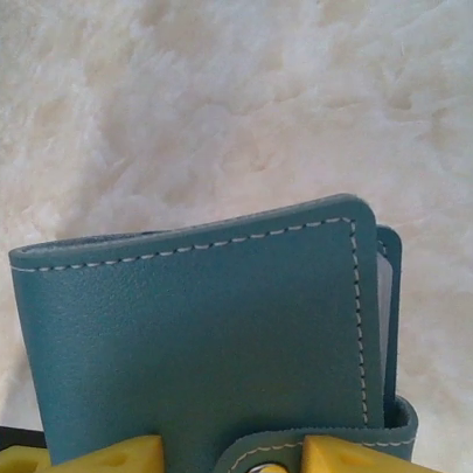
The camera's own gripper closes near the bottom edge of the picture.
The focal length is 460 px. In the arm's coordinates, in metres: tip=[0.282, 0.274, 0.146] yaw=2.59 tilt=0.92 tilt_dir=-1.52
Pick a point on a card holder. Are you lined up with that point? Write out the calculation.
Card holder: at (207, 338)
Going straight down, the gripper lands at: (235, 458)
Offset right in the picture ≈ 0.009 m (as if seen from straight overhead; perspective puts the point's pixel left of the landing spot)
Offset up in the picture ≈ 0.022 m
Picture right, in the arm's axes = (cos(yaw), sin(yaw)) = (cos(2.59), sin(2.59)) = (-0.852, 0.524)
Picture up, in the arm's axes = (-sin(yaw), cos(yaw)) = (-0.524, -0.852)
Move = offset right * picture right + offset up * picture up = 0.009 * (-0.852, 0.524) + 0.022 * (-0.524, -0.852) = (-0.019, -0.014) m
New position = tip + move = (0.282, 0.274) + (-0.019, -0.014) = (0.263, 0.260) m
Length of the move = sqrt((-0.019)^2 + (-0.014)^2) = 0.024 m
Lined up (within 0.02 m)? 0.024 >= 0.02, so no
